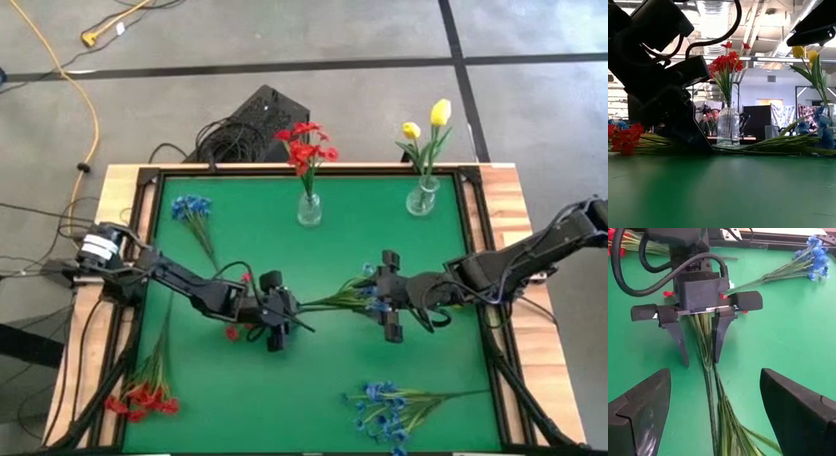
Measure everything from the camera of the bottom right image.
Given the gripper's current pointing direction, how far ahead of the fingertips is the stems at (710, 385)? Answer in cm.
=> I'd say 16 cm.
